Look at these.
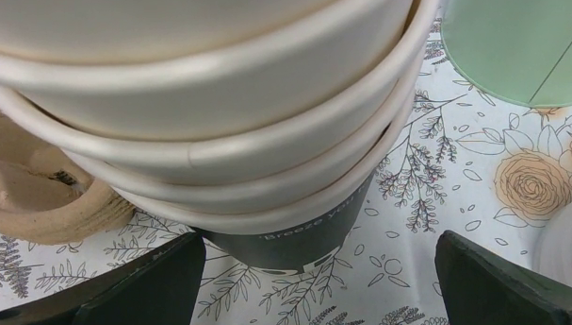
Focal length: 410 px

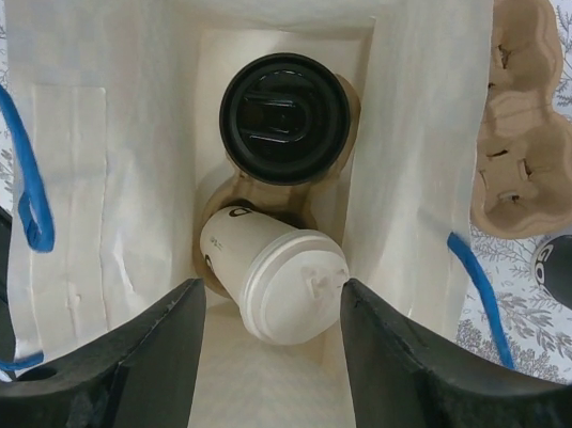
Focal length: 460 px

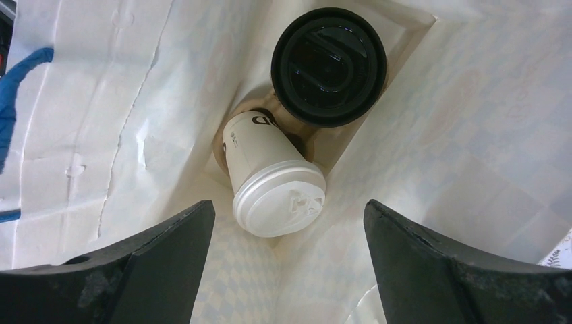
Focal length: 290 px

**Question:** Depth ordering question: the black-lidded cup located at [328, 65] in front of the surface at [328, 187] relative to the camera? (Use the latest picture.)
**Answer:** yes

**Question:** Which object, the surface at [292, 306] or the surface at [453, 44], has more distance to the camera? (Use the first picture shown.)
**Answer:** The surface at [453, 44] is the more distant one.

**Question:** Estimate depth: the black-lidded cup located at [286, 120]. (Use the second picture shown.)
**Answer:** About 31.5 cm from the camera.

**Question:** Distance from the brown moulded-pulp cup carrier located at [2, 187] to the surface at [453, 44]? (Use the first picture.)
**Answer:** Around 23.4 cm, point to point.

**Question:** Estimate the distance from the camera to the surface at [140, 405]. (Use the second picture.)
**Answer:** 8.0 cm or so.

